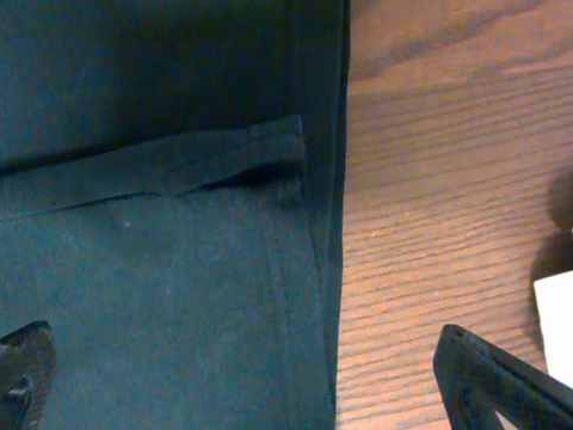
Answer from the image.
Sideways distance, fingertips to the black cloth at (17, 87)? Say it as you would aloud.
Eight centimetres to the left.
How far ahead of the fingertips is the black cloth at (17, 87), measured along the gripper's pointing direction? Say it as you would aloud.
Seven centimetres.
